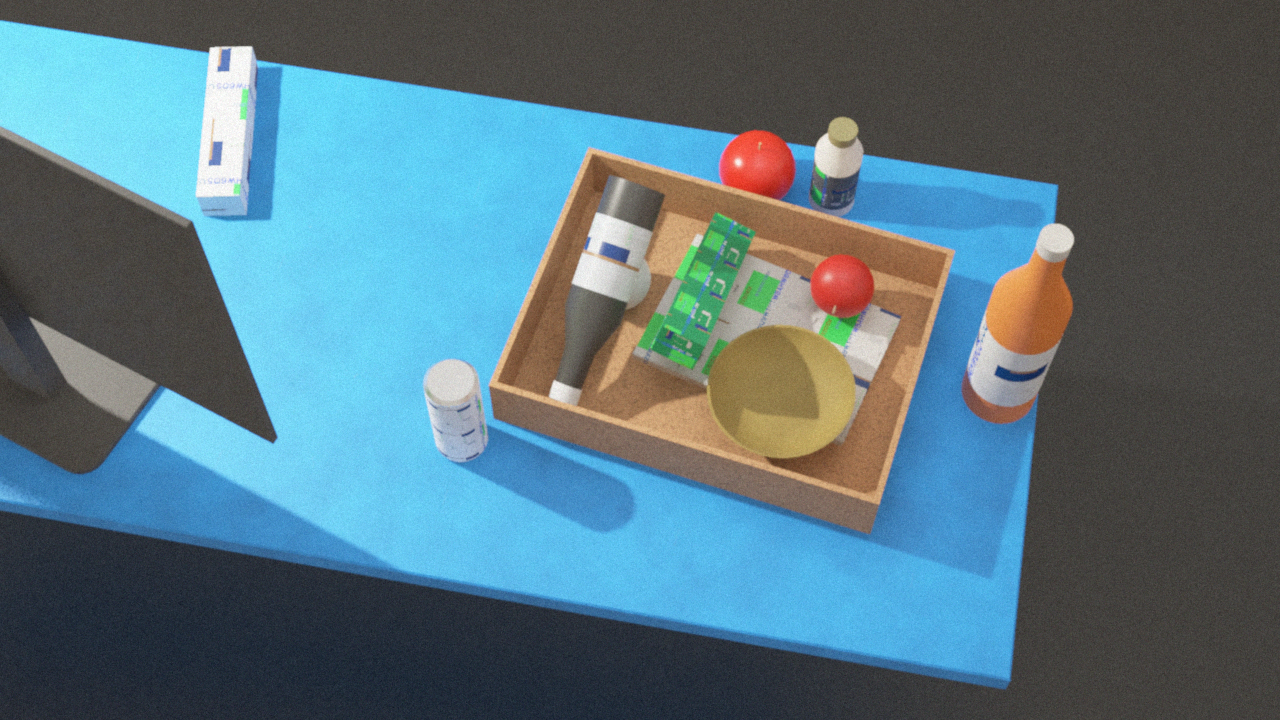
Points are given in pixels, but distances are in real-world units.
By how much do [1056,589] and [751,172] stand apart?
0.859m

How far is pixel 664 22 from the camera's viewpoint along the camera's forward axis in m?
2.941

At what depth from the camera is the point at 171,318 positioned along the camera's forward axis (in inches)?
62.33

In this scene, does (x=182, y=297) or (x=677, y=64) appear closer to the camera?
(x=182, y=297)

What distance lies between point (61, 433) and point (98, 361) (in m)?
0.087

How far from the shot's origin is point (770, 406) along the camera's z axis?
1.890m

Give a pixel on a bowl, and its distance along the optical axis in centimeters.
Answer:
(781,391), 189.8 centimeters

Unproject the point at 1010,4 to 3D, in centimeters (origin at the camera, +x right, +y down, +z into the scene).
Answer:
(59.1, -56.7, 296.0)

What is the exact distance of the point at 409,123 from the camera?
6.807 feet

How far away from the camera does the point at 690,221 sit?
201.2cm

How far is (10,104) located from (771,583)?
39.87 inches

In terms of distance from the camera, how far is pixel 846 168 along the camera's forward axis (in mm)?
1937

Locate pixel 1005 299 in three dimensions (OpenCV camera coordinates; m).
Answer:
(0.342, -0.057, 1.737)

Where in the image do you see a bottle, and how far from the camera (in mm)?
(604, 279), 1848 mm

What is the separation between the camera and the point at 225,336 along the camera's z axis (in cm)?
155.1

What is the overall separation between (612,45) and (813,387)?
1.168 m

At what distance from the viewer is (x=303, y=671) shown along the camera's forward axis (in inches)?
96.10

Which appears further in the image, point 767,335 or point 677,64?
point 677,64

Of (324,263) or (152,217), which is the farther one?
(324,263)
